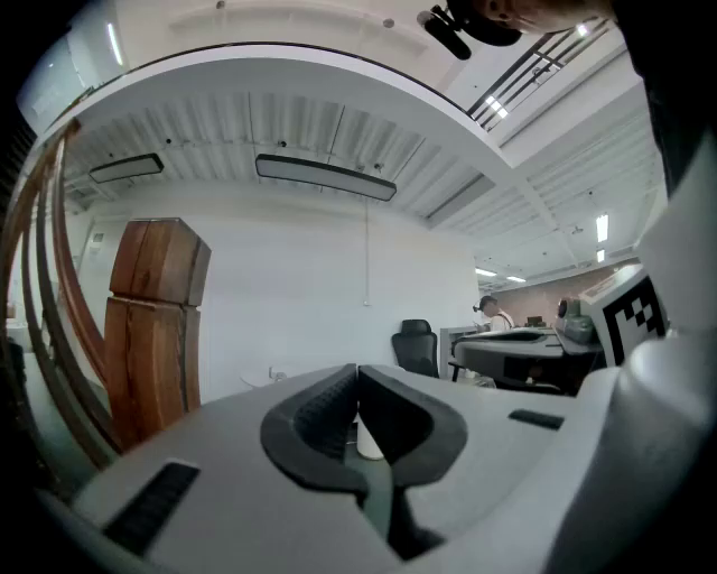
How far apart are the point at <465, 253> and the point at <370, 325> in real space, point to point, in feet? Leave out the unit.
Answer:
7
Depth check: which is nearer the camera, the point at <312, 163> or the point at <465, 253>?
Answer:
point at <312, 163>
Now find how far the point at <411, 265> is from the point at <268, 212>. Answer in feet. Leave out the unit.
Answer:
6
